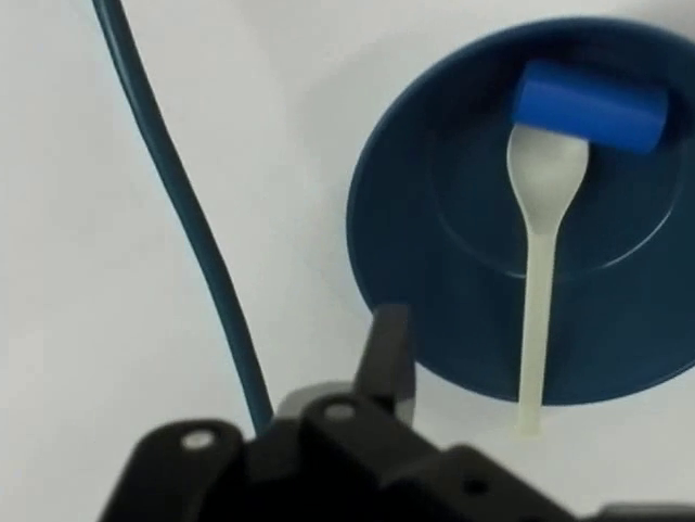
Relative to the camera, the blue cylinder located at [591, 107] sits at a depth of 305 millimeters.
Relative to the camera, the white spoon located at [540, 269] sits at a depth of 358 millimeters.
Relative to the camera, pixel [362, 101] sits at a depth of 350 millimeters.
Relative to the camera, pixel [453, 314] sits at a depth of 361 millimeters.
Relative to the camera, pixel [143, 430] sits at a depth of 487 millimeters.
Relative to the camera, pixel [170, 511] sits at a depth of 98 millimeters.
